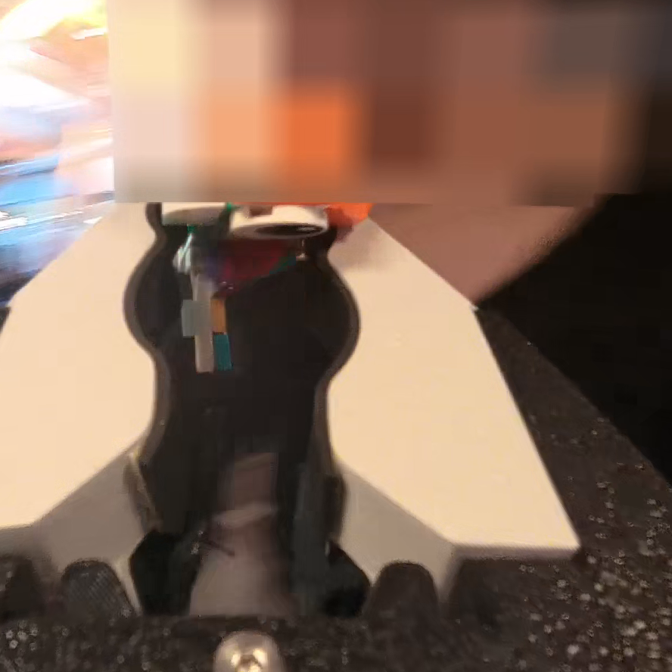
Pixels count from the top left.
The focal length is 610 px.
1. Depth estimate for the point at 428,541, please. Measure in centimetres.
7.0 centimetres.
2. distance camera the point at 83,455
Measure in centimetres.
7.0 centimetres.
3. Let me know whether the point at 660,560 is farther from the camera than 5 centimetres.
Yes.
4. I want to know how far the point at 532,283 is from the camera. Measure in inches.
12.6 inches.
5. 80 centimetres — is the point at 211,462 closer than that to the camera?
Yes.
